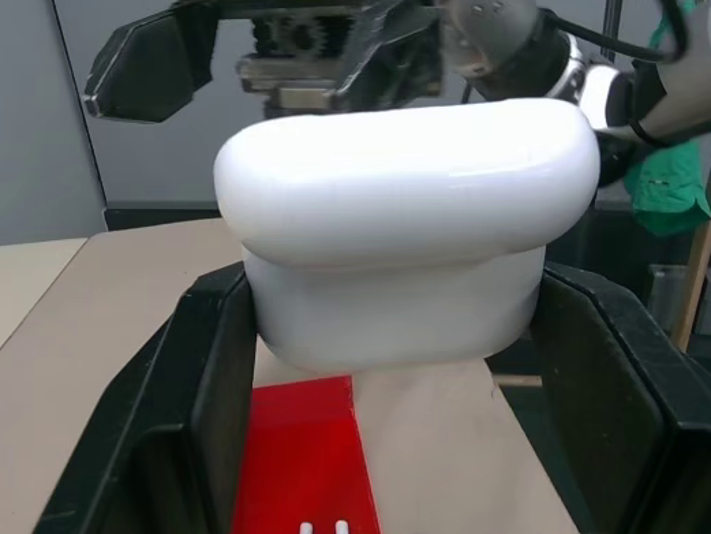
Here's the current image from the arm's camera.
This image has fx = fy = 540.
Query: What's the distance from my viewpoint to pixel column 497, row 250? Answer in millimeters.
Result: 74 millimeters
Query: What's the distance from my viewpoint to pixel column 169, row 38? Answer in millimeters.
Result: 165 millimeters
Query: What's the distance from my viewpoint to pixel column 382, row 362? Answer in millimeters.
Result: 93 millimeters
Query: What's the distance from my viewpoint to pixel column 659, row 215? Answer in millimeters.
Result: 771 millimeters
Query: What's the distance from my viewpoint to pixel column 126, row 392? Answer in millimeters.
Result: 63 millimeters
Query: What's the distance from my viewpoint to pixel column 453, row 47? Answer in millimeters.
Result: 288 millimeters
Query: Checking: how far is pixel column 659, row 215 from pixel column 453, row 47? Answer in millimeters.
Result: 617 millimeters
